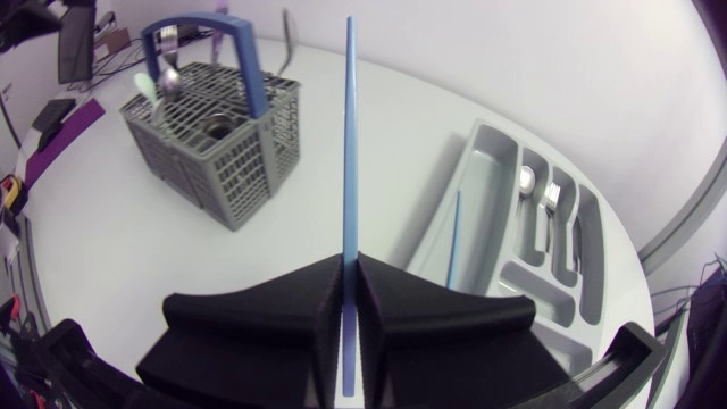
The difference in camera distance, the surface at (543, 286) minus the surface at (159, 322), is 0.034 m.
The difference in camera distance, the surface at (312, 90) minus the surface at (230, 251), is 0.241 m.
The difference in camera distance, the surface at (144, 164) minus the surface at (134, 244), is 0.086 m.
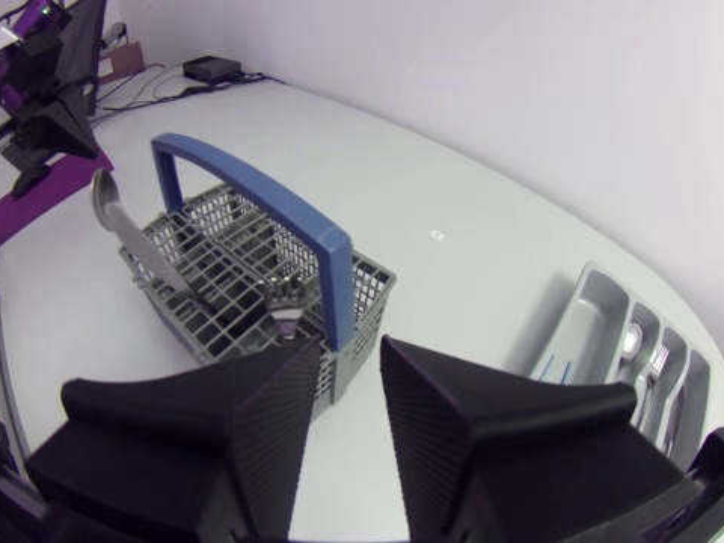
The difference in camera distance, the surface at (426, 68) minus the surface at (584, 237), is 0.092 m.
The difference in camera distance, the surface at (490, 56) minus the surface at (349, 492), is 0.255 m.
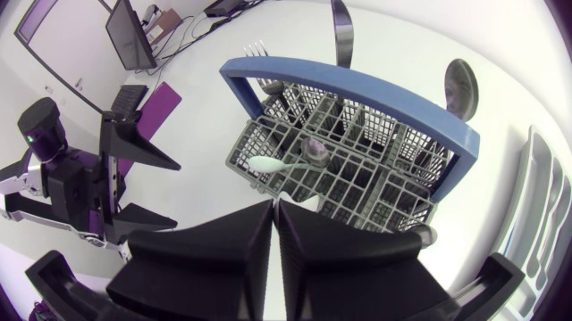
The difference in camera distance, the surface at (140, 81) minus the surface at (437, 57), is 0.537 m.
The difference in camera distance, the surface at (140, 78) minus the surface at (368, 187), is 0.708 m.
